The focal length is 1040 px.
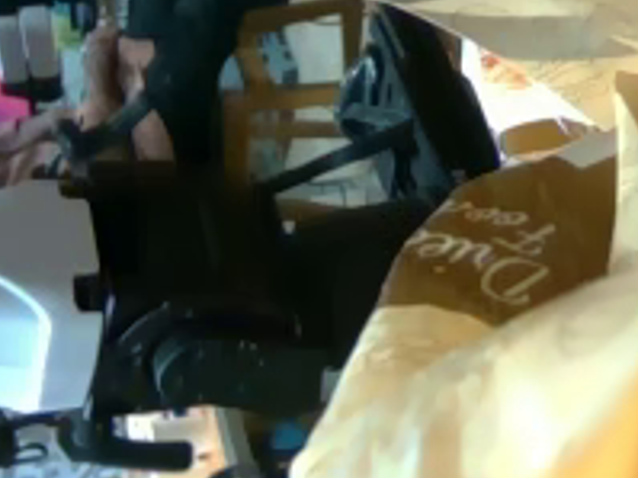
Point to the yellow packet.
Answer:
(517, 383)

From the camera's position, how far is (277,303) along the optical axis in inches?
15.25

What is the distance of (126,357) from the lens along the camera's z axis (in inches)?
15.03

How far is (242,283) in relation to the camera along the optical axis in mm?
381

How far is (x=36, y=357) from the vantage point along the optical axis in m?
0.376

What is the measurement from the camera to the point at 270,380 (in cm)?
39.4

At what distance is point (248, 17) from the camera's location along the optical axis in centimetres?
240.4

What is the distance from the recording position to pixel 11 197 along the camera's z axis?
0.374 metres

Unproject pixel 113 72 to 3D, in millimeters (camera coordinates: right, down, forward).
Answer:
(-459, -395, 2572)

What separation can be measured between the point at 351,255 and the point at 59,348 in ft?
0.338

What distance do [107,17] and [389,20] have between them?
2.653 m

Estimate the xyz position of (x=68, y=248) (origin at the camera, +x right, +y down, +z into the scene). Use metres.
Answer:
(-0.078, 0.002, 0.369)

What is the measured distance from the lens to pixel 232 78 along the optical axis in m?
2.513
